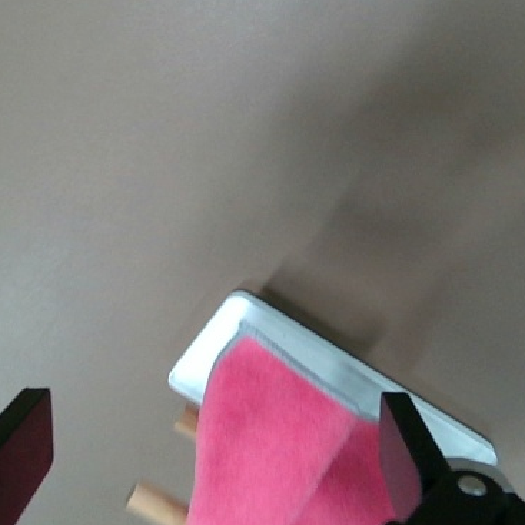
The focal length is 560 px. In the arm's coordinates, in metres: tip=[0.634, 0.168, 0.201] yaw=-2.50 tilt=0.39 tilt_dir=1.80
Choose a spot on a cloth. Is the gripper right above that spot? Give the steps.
Cloth: pixel (285, 458)
Spot straight below the gripper: (290, 148)
Offset right in the image ≈ 0.011 m
Offset up in the image ≈ -0.128 m
Image right, in the arm's axes = (cos(yaw), sin(yaw)) = (cos(-2.50), sin(-2.50)) = (-0.801, -0.598)
Image up, in the arm's axes = (-sin(yaw), cos(yaw)) = (0.598, -0.801)
Move = offset right × image right + offset up × image up = 0.011 × (-0.801, -0.598) + (-0.128) × (0.598, -0.801) = (-0.085, 0.096) m
New position = tip + move = (0.634, 0.168) + (-0.085, 0.096) = (0.549, 0.264) m
Distance to move = √((-0.085)² + 0.096²) = 0.128 m
Lined up (within 0.02 m)? 0.128 ≥ 0.02, so no
